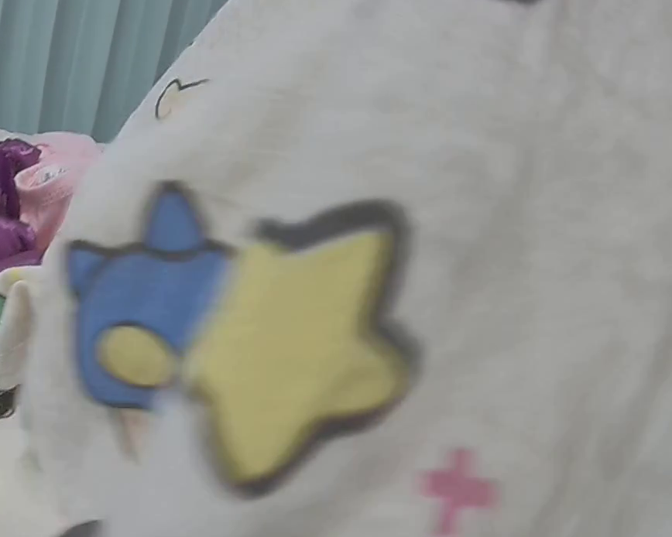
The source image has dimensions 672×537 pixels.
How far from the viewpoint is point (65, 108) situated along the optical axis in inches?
47.11

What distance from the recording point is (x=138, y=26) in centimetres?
125.1

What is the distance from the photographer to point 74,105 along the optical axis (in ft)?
3.990

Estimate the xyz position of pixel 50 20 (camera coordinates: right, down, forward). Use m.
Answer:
(-0.896, -0.919, 1.048)

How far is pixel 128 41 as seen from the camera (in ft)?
4.106

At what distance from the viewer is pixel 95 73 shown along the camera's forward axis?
122.2cm

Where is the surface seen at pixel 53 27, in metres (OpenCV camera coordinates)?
(-0.896, -0.898, 1.063)

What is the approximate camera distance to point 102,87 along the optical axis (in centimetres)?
125.8

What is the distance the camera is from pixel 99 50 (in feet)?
3.929

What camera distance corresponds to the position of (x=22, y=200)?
0.172 metres

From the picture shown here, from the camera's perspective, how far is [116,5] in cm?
117.0
